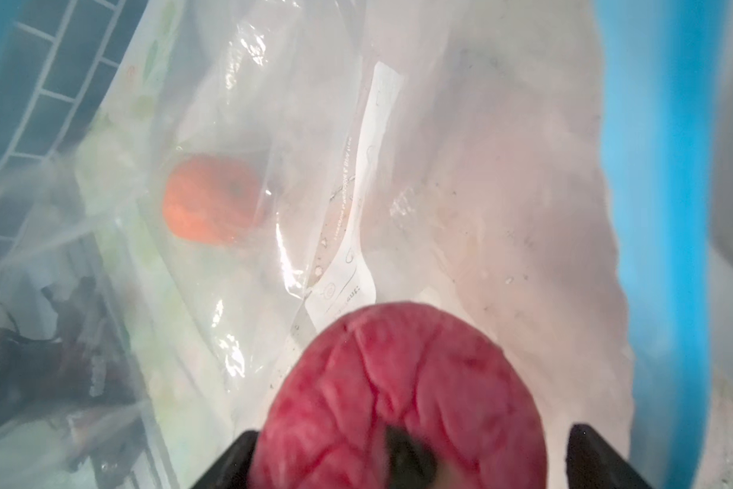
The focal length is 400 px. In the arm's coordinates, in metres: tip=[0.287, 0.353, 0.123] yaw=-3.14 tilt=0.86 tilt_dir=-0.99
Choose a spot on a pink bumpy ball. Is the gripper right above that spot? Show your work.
Pink bumpy ball: at (398, 433)
Where the gripper would land: (405, 448)
Error right in the picture ≈ 0.011 m
Error up in the picture ≈ 0.009 m
Picture right, in the arm's axes = (cos(yaw), sin(yaw)) = (cos(-3.14), sin(-3.14)) = (-1.000, -0.002)
Picture up, in the arm's axes = (-sin(yaw), cos(yaw)) = (0.002, -1.000)
Move = error right · picture right + error up · picture up = 0.011 · (-1.000, -0.002) + 0.009 · (0.002, -1.000) = (-0.011, -0.009) m
Target = tip + move = (0.287, 0.353) + (-0.011, -0.009) = (0.276, 0.344) m
Length of the move = √((-0.011)² + (-0.009)²) = 0.014 m
Lined up (within 0.02 m)? 0.014 < 0.02, so yes
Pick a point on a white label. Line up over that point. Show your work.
White label: at (355, 205)
Where the gripper would land: (405, 448)
Error right in the picture ≈ -0.102 m
Error up in the picture ≈ 0.091 m
Picture right, in the arm's axes = (cos(yaw), sin(yaw)) = (cos(-3.14), sin(-3.14)) = (-1.000, -0.002)
Picture up, in the arm's axes = (-sin(yaw), cos(yaw)) = (0.002, -1.000)
Move = error right · picture right + error up · picture up = -0.102 · (-1.000, -0.002) + 0.091 · (0.002, -1.000) = (0.102, -0.091) m
Target = tip + move = (0.287, 0.353) + (0.102, -0.091) = (0.389, 0.262) m
Length of the move = √(0.102² + (-0.091)²) = 0.137 m
Already lined up (within 0.02 m)? 0.137 ≥ 0.02, so no
